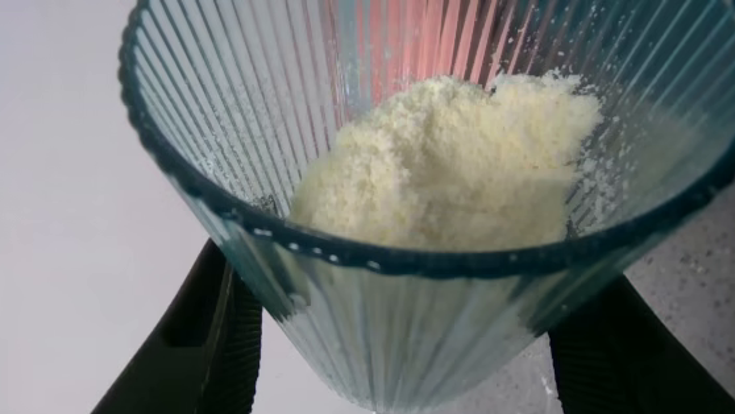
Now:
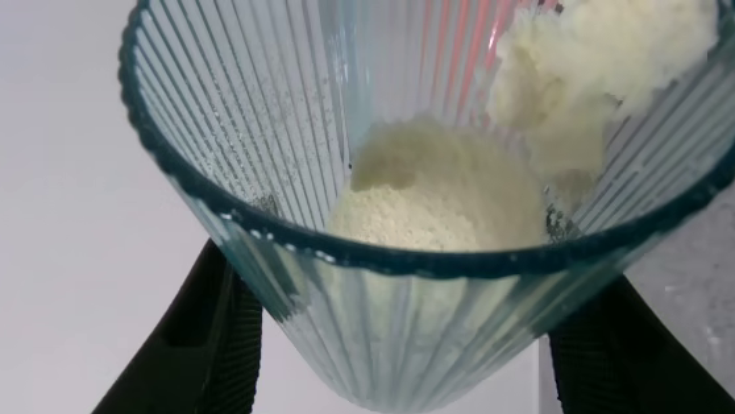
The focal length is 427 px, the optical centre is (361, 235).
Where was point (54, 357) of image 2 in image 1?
out of view
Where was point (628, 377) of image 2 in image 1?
on the gripper
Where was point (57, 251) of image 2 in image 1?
out of view
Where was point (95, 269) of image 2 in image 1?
out of view
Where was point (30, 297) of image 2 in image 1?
out of view
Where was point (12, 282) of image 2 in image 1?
out of view
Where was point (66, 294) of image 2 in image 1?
out of view
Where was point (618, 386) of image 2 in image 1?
on the gripper
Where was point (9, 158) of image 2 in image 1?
out of view
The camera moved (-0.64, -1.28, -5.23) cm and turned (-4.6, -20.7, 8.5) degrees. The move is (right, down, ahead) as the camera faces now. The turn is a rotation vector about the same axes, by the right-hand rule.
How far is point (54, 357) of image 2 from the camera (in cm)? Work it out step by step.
Match in image 1: out of view, so can't triangulate
Estimated depth ≈ 43.0 cm
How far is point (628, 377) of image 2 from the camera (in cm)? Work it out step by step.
Match in image 1: it moves with the camera, so can't triangulate
Estimated depth ≈ 7.3 cm
